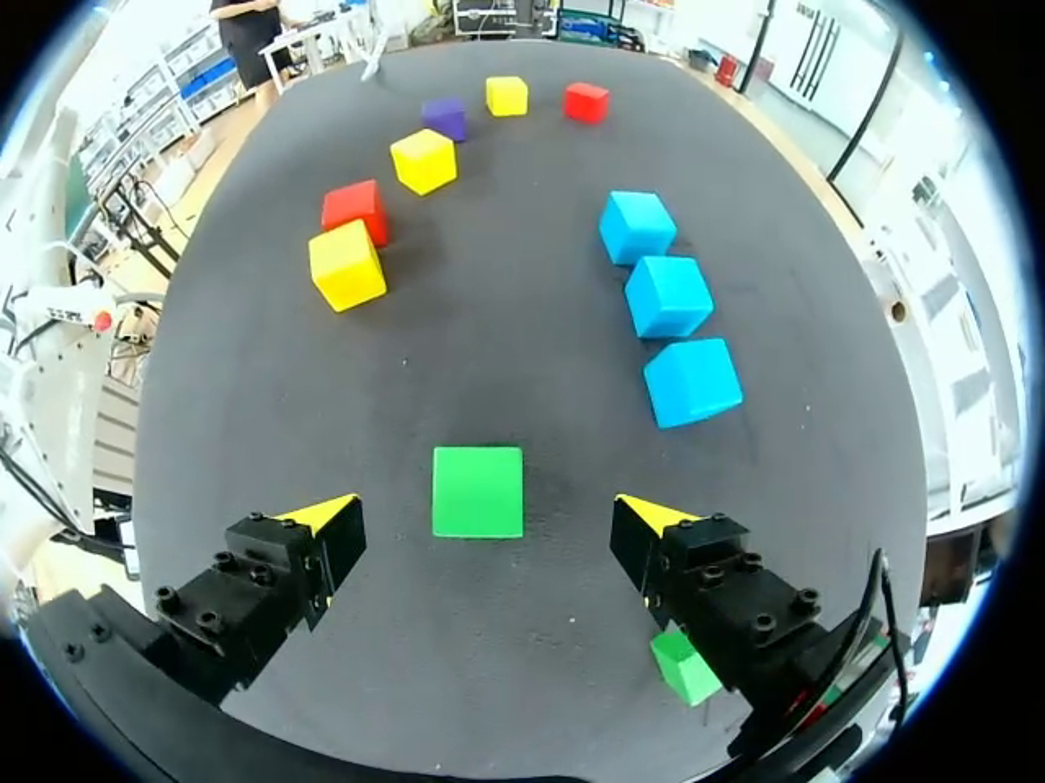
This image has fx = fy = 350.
### Confirm or deny: the green cube seen at [477, 480] is wider than 6 centimeters.
Options: No | Yes
No

### please estimate depth for the green cube seen at [477, 480]
Options: 10.8 centimeters | 4.9 centimeters
10.8 centimeters

### Which has more distance from the camera: the blue cube seen at [691, 379] or the red cube seen at [356, 203]?
Options: the red cube | the blue cube
the red cube

